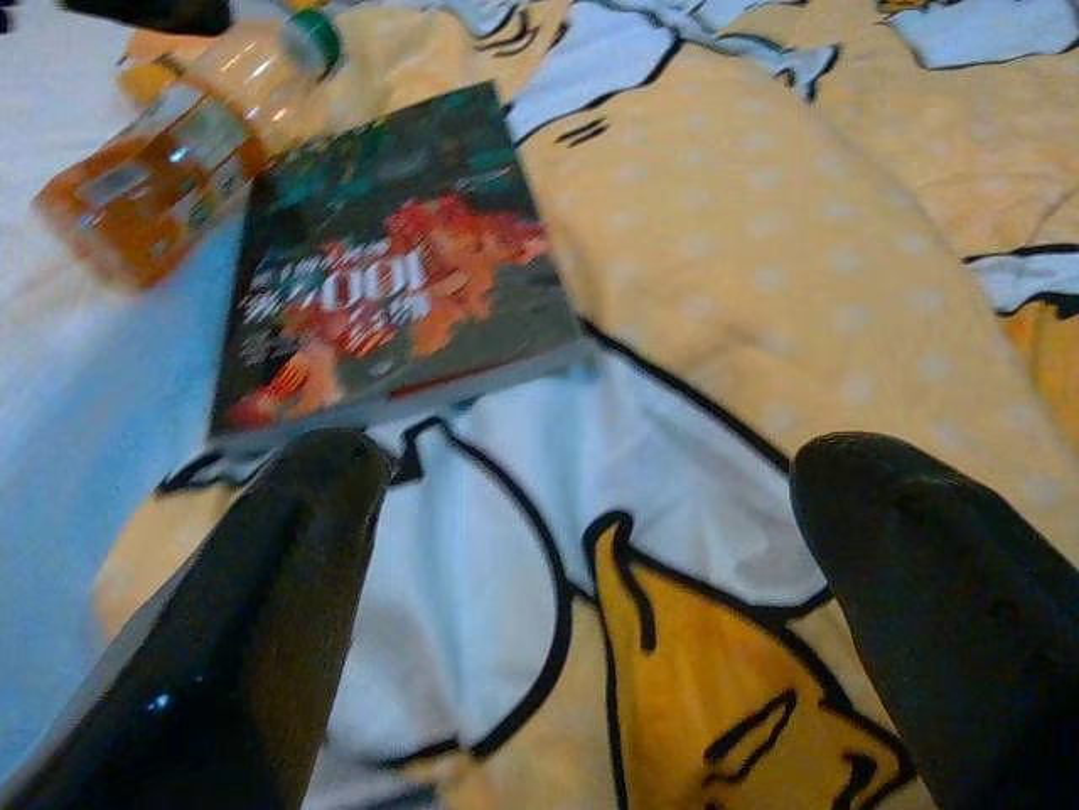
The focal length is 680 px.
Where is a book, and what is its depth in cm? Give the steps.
Location: (397, 270)
Endpoints: (230, 324), (538, 219)
Size in pixels = sqrt((538 - 230)**2 + (324 - 219)**2) = 325 px
Actual size ~ 13.4 cm
Distance = focal length * actual size / size in pixels = 680 * 13.4 / 325 = 28.0 cm
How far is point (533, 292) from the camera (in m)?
0.257
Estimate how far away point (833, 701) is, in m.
0.203
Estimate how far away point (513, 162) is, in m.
0.310
